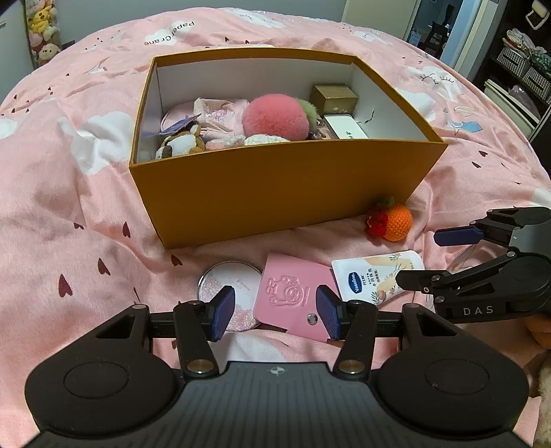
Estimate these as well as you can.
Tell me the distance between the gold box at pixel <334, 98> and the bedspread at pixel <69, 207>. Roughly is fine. 36 cm
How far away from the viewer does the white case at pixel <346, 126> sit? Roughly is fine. 34 cm
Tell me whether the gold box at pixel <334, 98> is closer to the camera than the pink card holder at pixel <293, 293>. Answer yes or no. no
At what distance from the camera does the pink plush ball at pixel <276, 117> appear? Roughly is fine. 27 cm
